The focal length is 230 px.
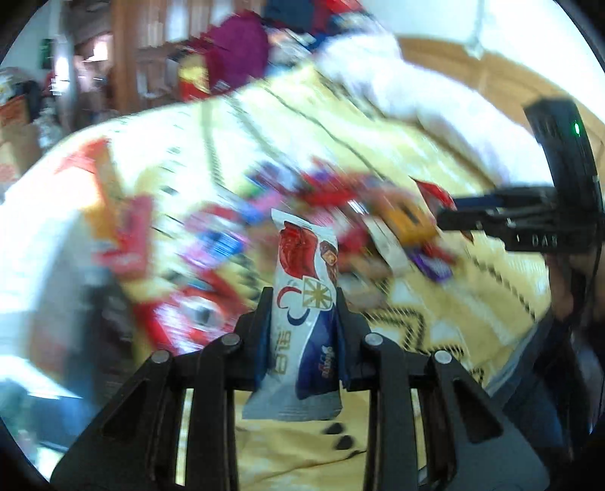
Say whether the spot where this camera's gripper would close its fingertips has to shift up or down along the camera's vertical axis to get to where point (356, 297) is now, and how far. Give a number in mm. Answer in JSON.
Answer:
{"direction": "down", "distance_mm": 29}

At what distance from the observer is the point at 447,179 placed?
0.456 m

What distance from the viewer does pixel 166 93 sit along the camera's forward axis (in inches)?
51.87

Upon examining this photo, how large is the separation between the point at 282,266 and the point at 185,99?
67.37 inches

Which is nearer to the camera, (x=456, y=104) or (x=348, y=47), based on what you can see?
(x=456, y=104)

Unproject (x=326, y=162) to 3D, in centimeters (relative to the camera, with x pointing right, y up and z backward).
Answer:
(5.4, 15.0, -43.2)

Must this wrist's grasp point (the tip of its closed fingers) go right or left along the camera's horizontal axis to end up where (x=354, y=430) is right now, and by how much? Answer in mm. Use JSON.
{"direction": "right", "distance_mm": 47}

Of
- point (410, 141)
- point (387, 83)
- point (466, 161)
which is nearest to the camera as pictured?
point (466, 161)

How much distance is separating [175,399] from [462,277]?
0.358m

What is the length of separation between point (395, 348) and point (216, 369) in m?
0.059

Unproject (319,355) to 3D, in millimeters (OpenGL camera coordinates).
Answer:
(8, -43, -79)

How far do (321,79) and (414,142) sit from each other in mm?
754

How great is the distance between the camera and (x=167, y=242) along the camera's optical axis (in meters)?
0.288

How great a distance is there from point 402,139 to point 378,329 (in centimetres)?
55.3

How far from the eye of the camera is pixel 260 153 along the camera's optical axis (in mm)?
496

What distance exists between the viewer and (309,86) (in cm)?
101.8

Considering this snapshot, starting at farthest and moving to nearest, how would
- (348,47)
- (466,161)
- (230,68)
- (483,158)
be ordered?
1. (230,68)
2. (348,47)
3. (466,161)
4. (483,158)

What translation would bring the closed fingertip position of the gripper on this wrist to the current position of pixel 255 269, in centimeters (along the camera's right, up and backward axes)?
(-5.2, -0.1, -14.6)

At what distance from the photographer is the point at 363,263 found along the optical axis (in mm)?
270

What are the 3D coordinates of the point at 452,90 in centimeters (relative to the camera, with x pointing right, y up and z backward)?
(52.3, 51.1, -53.5)

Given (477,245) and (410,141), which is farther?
(410,141)

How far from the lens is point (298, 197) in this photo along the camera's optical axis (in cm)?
33.2

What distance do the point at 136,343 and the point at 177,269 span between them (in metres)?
0.111

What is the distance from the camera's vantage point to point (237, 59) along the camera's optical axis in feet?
3.623

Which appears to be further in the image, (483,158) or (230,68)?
(230,68)

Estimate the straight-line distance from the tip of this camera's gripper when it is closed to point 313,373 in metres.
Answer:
0.058

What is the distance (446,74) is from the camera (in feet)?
2.428
